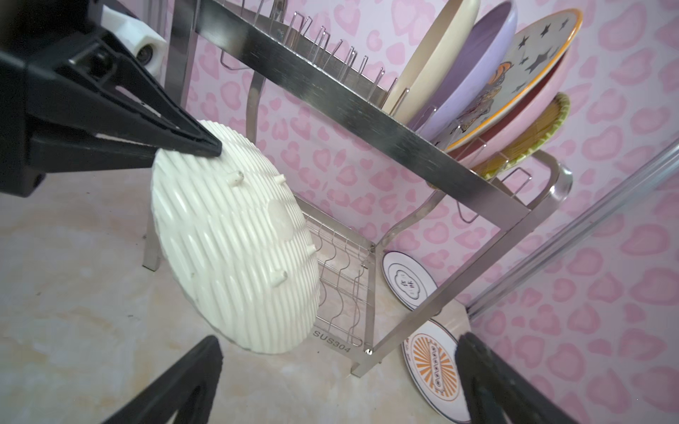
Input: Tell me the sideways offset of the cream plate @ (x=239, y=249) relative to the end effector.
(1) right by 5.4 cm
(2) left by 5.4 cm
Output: (2)
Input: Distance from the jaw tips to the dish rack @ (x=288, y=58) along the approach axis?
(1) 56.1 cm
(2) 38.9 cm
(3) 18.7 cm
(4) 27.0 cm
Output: (3)
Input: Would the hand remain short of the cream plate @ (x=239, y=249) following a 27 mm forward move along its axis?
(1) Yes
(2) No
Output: (1)
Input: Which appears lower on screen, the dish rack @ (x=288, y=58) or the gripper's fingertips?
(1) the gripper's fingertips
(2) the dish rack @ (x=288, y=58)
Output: (1)
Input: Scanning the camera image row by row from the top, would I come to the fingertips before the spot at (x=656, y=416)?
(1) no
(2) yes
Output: (2)
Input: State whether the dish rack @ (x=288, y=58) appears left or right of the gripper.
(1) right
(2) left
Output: (2)
